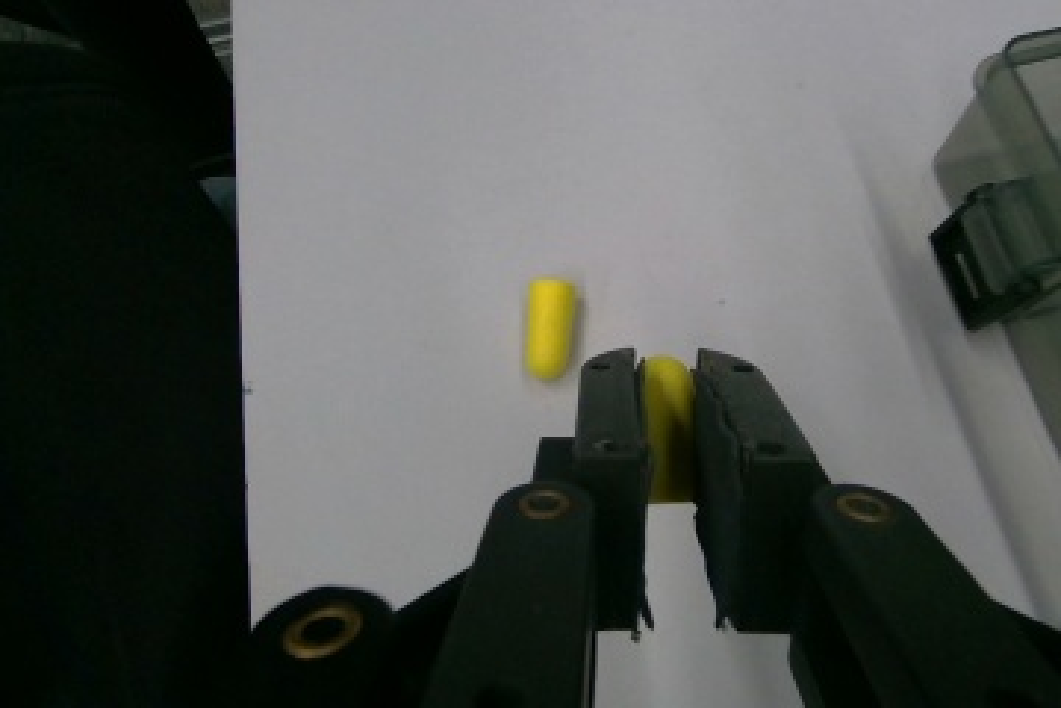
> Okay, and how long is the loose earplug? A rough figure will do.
1 inch
